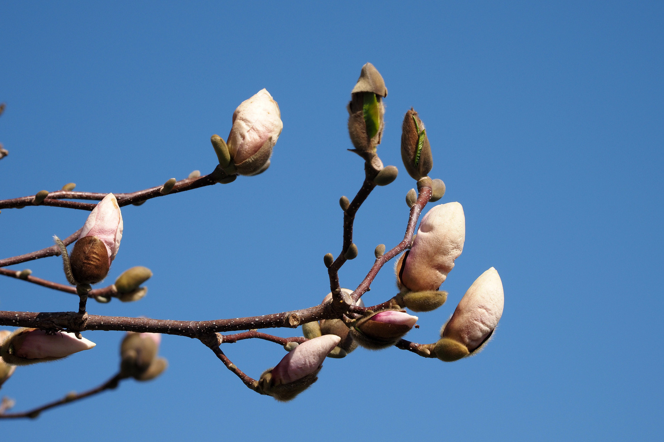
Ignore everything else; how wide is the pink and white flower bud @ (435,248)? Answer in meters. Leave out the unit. 0.021
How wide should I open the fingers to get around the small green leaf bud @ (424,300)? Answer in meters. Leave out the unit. 0.009
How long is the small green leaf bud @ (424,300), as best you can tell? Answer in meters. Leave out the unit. 0.020
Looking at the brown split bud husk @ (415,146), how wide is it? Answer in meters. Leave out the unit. 0.014
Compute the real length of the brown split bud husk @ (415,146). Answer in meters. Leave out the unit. 0.036
